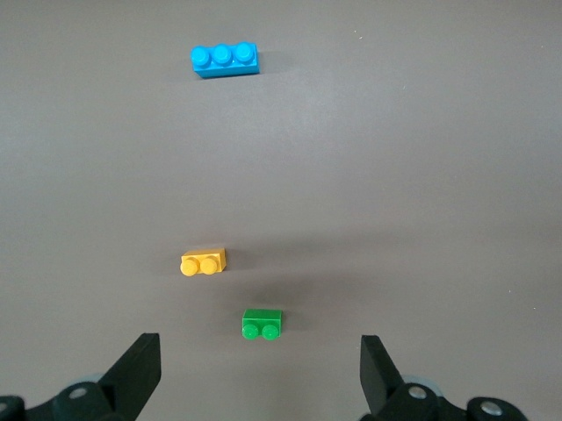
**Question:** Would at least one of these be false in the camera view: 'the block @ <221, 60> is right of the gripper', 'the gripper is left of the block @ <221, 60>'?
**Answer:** yes

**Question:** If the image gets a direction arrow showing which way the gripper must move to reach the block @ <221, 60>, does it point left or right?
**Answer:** left

